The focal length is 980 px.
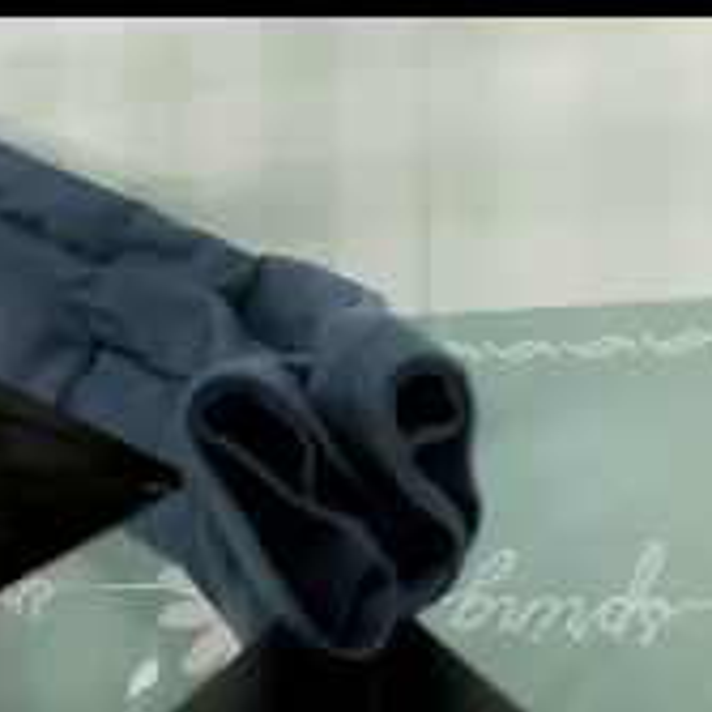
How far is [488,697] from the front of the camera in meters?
0.141

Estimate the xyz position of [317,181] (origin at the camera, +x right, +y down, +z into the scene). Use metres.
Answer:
(-0.019, -0.087, 0.495)

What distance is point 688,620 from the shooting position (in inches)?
16.51

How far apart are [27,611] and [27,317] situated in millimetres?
160

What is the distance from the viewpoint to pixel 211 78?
0.519 meters

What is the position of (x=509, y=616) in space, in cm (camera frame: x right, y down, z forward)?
(7.1, 12.0, 44.3)

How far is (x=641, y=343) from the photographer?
1.440 feet

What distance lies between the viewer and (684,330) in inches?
17.08

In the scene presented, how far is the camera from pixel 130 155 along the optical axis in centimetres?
52.9

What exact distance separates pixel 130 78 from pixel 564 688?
380mm

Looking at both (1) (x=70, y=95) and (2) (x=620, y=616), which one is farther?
(1) (x=70, y=95)

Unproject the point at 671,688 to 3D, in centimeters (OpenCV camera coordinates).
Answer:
(13.7, 14.4, 41.8)

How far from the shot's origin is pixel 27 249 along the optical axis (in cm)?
50.6

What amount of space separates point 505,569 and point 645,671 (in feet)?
0.244

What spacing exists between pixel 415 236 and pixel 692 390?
5.76 inches

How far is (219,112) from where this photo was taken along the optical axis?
0.515 metres

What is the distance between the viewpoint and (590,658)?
1.412ft

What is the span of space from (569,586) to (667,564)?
43 millimetres

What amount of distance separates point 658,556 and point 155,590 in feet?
0.814
